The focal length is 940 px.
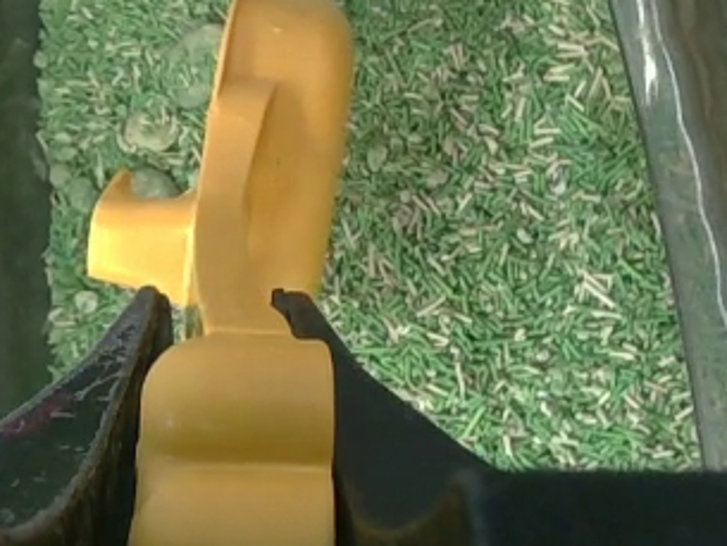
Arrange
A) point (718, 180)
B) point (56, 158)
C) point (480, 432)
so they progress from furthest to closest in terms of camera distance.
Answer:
point (56, 158)
point (718, 180)
point (480, 432)

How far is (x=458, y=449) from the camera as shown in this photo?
9.0 cm

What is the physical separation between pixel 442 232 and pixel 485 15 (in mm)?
70

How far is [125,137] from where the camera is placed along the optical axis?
339 millimetres

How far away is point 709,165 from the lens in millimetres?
199

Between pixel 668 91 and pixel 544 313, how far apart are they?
0.308ft

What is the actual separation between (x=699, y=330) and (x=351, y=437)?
13.2cm

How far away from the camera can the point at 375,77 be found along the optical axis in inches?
12.14

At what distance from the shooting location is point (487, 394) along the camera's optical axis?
0.911 feet

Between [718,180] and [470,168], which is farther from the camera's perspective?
[470,168]

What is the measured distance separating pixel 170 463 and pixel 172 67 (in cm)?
26.8

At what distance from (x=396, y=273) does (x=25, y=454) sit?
21.0cm

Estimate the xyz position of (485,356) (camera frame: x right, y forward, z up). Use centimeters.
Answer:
(3.4, 27.8, -2.3)

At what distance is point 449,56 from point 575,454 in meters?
0.125

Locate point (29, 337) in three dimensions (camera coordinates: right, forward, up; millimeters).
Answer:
(-124, 340, -24)

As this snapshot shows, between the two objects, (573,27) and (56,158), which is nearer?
(573,27)

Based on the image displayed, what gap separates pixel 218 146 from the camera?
6.85 inches

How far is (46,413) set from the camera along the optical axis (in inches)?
3.69

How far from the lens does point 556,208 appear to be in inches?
10.95

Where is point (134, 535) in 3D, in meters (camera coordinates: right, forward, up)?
(-0.019, 0.080, -0.022)

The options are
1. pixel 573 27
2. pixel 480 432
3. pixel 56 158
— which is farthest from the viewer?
pixel 56 158

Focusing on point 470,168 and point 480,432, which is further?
point 470,168

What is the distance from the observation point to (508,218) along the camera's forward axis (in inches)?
11.05
